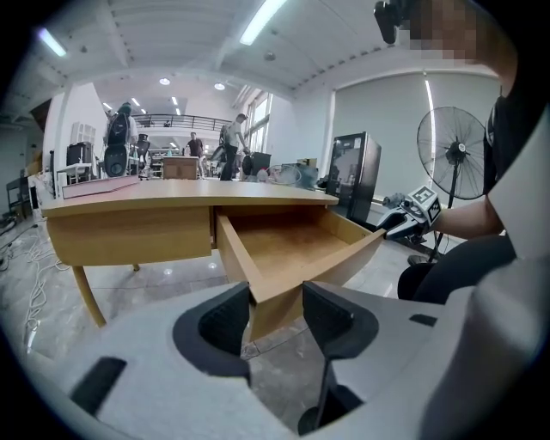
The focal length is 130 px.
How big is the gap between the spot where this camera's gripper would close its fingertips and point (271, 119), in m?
4.80

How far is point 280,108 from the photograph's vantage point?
315.7 cm

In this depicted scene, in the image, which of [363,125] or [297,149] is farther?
[297,149]

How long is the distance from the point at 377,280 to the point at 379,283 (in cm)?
2.3

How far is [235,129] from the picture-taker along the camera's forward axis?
8.114 ft

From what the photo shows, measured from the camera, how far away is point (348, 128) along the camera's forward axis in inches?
74.33

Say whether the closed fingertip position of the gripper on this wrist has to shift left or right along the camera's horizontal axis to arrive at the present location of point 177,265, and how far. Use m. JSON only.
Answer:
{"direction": "left", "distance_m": 0.627}

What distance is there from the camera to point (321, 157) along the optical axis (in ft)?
7.49

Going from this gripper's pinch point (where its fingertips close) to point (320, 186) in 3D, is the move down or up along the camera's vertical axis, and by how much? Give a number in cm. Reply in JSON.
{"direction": "up", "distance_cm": 55.2}

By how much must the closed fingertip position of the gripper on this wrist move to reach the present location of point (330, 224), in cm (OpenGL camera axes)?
(17.4, 3.0, -29.0)

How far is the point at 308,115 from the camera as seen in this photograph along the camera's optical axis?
7.849 ft

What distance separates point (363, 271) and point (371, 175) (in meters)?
0.97

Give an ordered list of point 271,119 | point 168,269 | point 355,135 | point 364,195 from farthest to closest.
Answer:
1. point 271,119
2. point 364,195
3. point 355,135
4. point 168,269

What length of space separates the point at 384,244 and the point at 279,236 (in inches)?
56.37

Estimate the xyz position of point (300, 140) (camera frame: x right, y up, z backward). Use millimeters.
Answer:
(598, 1784, -2708)

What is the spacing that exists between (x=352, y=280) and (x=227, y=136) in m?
3.17

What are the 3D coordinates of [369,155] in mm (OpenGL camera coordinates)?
(926, 606, -1015)

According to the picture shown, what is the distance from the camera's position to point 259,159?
10.237ft

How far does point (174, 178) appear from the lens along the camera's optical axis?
1.83 meters

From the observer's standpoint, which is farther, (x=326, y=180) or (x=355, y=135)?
(x=326, y=180)

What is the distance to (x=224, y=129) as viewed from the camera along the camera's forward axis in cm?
242.4

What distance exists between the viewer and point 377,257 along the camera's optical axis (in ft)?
2.94

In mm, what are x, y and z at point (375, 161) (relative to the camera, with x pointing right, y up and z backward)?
(1066, 592, -1090)

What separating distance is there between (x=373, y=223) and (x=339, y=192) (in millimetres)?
840

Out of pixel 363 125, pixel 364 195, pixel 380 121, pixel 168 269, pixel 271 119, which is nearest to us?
pixel 168 269

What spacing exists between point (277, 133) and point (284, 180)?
2089 millimetres

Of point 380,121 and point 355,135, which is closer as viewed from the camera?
point 355,135
